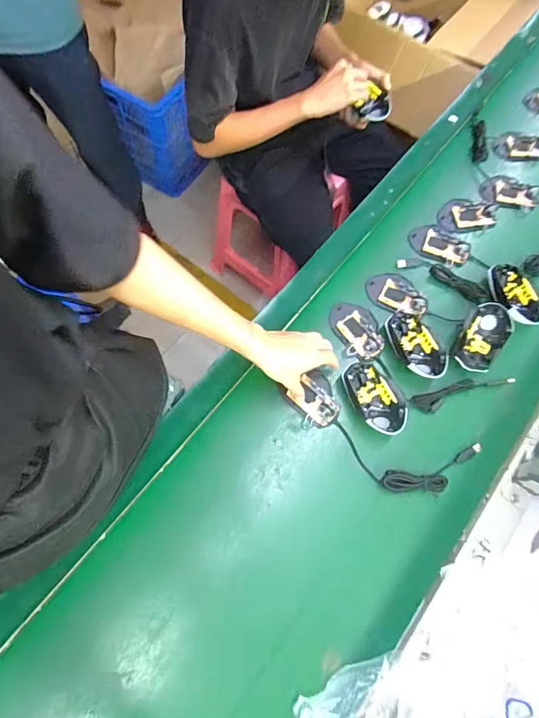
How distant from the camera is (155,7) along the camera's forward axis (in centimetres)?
142.6

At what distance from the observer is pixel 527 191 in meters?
0.76

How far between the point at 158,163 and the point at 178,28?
479 millimetres

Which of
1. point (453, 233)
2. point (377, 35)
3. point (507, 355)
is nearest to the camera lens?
point (507, 355)

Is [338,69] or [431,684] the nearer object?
[431,684]

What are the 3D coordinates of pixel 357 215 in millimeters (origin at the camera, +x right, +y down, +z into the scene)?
(165, -271, 756)

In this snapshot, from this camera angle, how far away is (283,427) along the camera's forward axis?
61.8 cm

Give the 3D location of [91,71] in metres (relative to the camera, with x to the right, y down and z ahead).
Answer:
(-0.437, -0.707, 0.989)

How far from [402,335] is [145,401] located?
421 millimetres

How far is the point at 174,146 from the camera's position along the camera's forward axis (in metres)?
1.41

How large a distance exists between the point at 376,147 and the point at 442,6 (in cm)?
51.2

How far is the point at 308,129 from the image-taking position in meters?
0.98

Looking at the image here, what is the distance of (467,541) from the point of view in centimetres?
57.7

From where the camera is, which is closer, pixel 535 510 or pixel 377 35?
pixel 535 510

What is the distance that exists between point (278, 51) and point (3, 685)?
1068mm

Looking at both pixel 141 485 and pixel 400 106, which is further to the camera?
pixel 400 106

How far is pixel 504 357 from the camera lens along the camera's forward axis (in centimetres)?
64.4

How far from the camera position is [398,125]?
107.8 cm

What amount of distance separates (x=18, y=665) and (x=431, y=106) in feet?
4.48

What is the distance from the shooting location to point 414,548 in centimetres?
57.4

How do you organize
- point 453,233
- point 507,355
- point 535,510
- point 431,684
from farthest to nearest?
point 453,233 → point 507,355 → point 535,510 → point 431,684

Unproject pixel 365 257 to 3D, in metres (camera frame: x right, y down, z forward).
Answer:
(0.175, -0.184, 0.730)

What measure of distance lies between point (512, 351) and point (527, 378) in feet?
0.16
